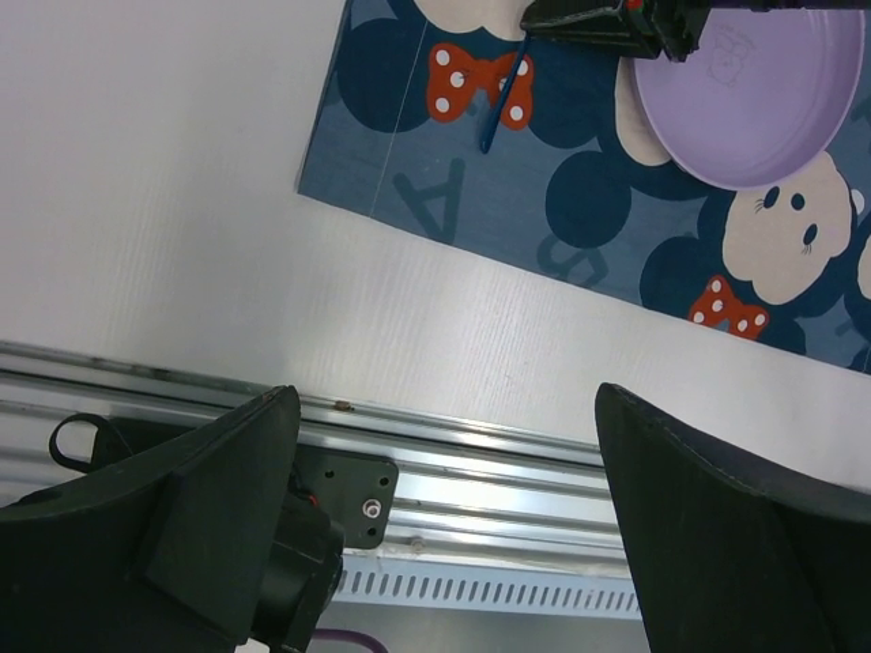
- the metal rail at pixel x=477, y=476 side relative to gripper (left/right): Right.
- gripper approach distance the fork at pixel x=500, y=98: 0.275 metres.
- forward reach from the fingertips to the metal rail at pixel x=477, y=476: 0.097 metres.
